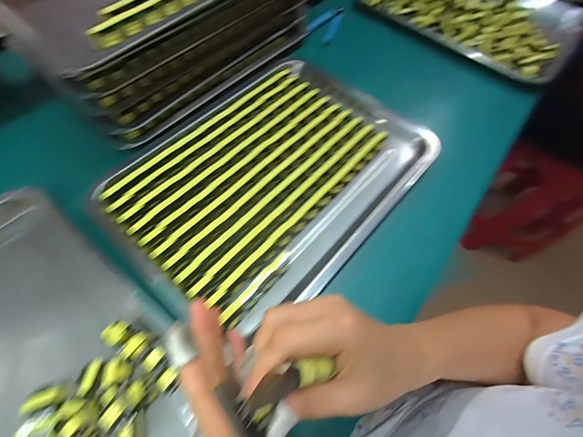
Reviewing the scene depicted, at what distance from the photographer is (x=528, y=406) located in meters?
0.218

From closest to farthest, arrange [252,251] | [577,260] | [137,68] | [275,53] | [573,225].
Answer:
[252,251], [137,68], [275,53], [573,225], [577,260]

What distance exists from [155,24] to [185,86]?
4.36 inches

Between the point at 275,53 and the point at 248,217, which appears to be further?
the point at 275,53

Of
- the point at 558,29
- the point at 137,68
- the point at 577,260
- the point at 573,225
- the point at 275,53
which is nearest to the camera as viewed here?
the point at 137,68

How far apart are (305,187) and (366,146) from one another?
0.105 metres

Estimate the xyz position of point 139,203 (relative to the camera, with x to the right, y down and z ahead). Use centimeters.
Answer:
(-17.6, -1.8, 32.5)

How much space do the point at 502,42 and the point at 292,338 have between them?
0.645 m

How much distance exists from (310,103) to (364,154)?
12.2 centimetres

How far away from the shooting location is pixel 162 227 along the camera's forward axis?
1.030 feet

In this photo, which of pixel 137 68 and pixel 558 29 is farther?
pixel 558 29

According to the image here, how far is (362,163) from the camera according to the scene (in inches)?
14.45

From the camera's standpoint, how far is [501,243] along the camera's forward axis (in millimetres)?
1213

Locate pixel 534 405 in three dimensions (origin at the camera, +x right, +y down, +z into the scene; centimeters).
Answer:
(18.9, 14.5, 21.7)

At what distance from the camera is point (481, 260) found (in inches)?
47.70

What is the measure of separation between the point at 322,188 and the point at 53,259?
1.040 ft

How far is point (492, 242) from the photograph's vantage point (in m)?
1.215

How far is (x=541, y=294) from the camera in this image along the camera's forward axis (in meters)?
1.178

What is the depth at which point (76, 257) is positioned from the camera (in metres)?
0.307

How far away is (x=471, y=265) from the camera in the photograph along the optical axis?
1.224 metres

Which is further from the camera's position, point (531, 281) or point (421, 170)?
point (531, 281)

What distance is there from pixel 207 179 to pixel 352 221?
0.185m

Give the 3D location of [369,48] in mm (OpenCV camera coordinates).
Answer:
(155, -337, 556)
